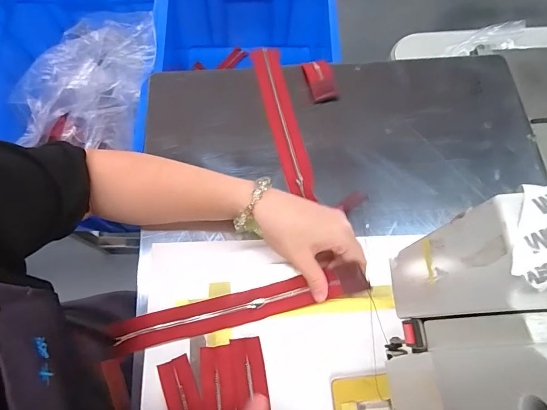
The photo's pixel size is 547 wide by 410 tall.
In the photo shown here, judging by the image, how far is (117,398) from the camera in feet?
1.302

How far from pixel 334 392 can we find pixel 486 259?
0.245 metres

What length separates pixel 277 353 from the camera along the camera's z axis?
1.151 feet

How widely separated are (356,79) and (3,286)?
1.417ft

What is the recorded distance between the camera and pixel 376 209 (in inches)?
15.92

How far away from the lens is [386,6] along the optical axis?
207.4 centimetres

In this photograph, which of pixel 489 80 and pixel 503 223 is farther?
pixel 489 80

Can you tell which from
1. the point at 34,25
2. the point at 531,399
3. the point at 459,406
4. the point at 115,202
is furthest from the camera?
the point at 34,25

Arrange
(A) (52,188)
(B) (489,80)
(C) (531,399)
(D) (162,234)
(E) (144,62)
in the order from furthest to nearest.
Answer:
(E) (144,62), (B) (489,80), (D) (162,234), (A) (52,188), (C) (531,399)

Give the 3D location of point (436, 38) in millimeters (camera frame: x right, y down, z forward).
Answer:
(277, -286, 629)

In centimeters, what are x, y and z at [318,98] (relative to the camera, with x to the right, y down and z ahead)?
(5.5, -13.3, 44.9)

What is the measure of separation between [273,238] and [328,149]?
16.6 cm

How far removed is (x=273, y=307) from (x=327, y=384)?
8.6cm

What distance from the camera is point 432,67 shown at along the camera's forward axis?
46.6cm

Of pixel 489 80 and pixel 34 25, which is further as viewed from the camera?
pixel 34 25

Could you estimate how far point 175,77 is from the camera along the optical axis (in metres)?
0.461

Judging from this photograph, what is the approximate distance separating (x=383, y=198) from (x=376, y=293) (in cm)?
10.7

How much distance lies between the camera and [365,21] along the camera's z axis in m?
2.126

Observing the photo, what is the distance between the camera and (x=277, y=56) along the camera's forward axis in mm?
456

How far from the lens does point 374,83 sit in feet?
1.527

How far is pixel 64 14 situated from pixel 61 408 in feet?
2.790

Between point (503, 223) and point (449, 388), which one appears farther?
point (449, 388)

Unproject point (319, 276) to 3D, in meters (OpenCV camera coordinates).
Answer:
(0.044, 0.068, 0.343)
